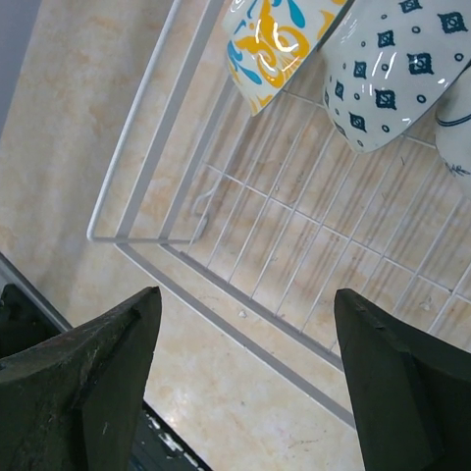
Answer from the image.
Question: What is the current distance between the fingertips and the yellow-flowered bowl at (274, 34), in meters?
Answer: 0.160 m.

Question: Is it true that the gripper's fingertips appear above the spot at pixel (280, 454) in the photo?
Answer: Yes.

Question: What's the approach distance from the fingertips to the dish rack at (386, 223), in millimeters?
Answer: 136 mm.

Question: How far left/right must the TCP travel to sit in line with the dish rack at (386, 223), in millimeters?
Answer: Right by 111 mm.

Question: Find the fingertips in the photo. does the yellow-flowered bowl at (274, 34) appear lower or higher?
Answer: Higher.

